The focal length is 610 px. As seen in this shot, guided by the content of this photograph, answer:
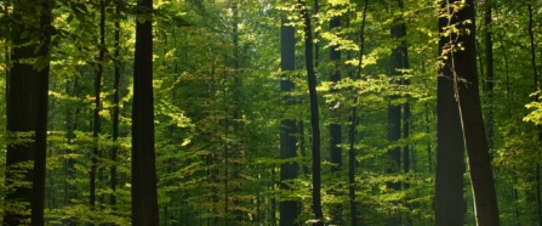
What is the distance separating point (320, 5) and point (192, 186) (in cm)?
651

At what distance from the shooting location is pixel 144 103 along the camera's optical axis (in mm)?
8986

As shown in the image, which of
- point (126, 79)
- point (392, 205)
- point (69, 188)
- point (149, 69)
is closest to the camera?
point (149, 69)

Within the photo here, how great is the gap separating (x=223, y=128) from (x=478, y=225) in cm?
1134

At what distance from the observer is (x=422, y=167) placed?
31.7 meters

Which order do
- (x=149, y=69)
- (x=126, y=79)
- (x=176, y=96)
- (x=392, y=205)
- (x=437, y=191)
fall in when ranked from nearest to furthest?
1. (x=149, y=69)
2. (x=437, y=191)
3. (x=392, y=205)
4. (x=176, y=96)
5. (x=126, y=79)

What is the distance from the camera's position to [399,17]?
12.5 m

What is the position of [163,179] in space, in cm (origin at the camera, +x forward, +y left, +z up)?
(1652, 290, -177)

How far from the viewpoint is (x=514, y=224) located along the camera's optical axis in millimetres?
26217

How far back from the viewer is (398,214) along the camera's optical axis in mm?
19176

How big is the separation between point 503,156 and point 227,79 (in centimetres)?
885

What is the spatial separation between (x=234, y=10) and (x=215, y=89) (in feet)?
18.6

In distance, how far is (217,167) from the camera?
16.9 m

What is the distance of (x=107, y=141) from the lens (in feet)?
43.2

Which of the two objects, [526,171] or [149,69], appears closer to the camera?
[149,69]

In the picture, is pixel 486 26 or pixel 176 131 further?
pixel 176 131

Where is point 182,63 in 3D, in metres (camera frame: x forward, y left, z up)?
(21.41, 3.10, 1.72)

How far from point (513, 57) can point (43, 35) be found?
781 inches

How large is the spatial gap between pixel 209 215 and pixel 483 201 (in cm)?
1100

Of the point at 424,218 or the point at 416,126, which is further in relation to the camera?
the point at 416,126

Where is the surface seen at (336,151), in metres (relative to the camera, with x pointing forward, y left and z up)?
(18.48, -1.97, -1.15)

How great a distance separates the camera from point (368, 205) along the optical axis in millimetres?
17806

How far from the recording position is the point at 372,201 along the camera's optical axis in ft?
47.6
